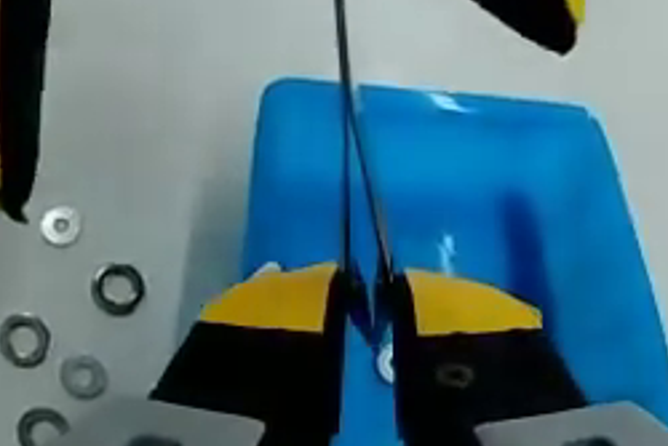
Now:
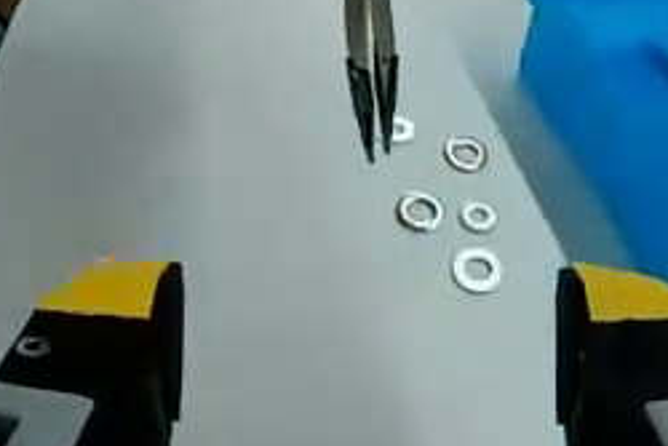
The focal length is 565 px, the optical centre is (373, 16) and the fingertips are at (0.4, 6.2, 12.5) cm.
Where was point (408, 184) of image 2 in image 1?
[30, 300]
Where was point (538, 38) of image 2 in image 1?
[269, 163]
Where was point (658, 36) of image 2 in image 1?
[528, 183]
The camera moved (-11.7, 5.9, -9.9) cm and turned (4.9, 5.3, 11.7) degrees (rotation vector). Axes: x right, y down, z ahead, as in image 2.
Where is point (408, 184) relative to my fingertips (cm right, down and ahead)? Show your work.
In image 1: (30, 300)
Lens distortion: too large to triangulate
Depth ~ 22.5 cm
Right of the camera ~ 1.4 cm
Down from the camera ~ 6.9 cm
From the fingertips = (right, down, depth) - fingertips = (1.4, 6.9, 22.5) - (0.4, 6.2, 12.5) = (1.0, 0.7, 10.0) cm
Would the fingertips close on that exact spot? no
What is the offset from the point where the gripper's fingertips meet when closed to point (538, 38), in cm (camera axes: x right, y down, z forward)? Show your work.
In image 1: (269, 163)
Lens distortion: small
Corrected for the turn = (269, 163) rotated by (-4.9, -5.3, -11.7) degrees = (249, 244)
Parallax in x = 249 - 538 = -289 px
Pixels from centre = 249 - 373 = -124 px
Depth = (focal length * move right - pixels from centre * move ahead) / parallax = (565 * (-11.7) - (-124) * (-9.9)) / (-289) = (-6610.5 - 1227.6) / (-289) = -7838.1 / (-289) = 27.1 cm
Right of the camera ~ 8.1 cm
Down from the camera ~ 1.1 cm
From the fingertips = (right, down, depth) - fingertips = (8.1, 1.1, 27.1) - (0.4, 6.2, 12.5) = (7.7, -5.1, 14.6) cm
Would the fingertips close on that exact spot? no
